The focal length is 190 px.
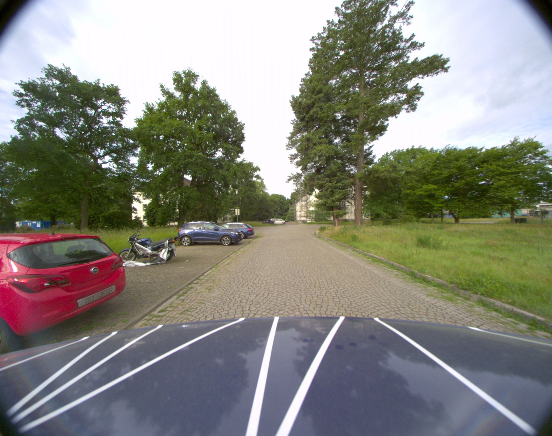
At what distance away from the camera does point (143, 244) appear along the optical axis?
7.43 metres

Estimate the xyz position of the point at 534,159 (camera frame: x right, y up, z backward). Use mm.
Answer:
(28449, 6743, -21467)

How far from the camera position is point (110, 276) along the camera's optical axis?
11.5 ft

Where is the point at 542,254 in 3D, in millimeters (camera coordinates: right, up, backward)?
(8842, -1141, -6456)

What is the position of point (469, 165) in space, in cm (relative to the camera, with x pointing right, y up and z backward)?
(2407, 681, -2420)

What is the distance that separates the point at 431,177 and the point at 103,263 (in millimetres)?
38357

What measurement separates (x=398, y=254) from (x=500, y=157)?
2773 cm

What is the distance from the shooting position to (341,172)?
24.8 m

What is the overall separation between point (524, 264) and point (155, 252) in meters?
12.4

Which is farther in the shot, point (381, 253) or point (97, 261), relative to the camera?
point (381, 253)

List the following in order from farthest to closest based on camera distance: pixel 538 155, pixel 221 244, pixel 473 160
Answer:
pixel 473 160
pixel 538 155
pixel 221 244

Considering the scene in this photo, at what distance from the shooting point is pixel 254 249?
37.7 feet

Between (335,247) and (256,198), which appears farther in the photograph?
(256,198)

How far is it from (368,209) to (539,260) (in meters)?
17.2

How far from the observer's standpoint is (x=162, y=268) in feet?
23.9

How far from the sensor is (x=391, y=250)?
7.89 m

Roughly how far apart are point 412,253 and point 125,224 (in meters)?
35.6

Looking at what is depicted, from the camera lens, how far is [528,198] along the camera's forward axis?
21.9 m

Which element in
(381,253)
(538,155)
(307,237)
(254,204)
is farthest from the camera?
(254,204)

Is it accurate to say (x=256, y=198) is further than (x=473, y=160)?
Yes

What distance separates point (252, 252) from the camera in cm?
1022

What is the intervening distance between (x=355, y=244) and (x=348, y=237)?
2.52 meters

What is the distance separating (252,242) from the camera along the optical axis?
15.8 meters
